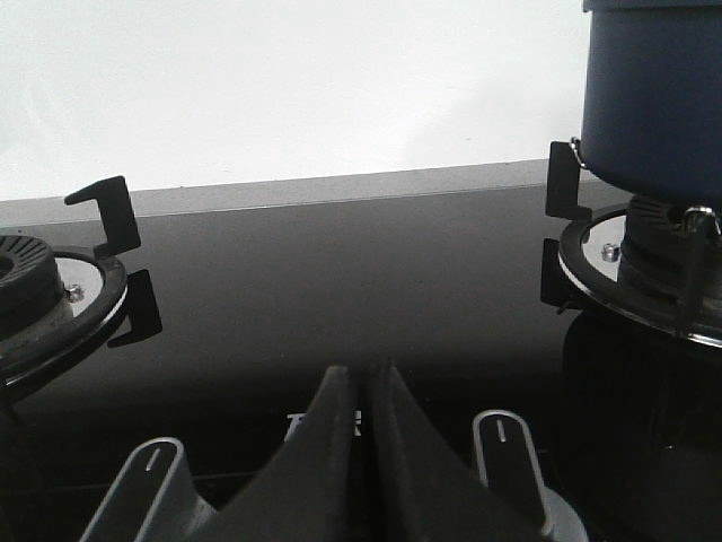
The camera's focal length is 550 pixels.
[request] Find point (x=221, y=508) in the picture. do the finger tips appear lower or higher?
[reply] higher
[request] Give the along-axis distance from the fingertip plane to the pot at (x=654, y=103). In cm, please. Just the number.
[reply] 14.3
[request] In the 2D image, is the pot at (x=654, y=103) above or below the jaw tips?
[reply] above
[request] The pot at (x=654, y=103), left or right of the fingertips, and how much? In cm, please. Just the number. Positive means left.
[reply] -12.5
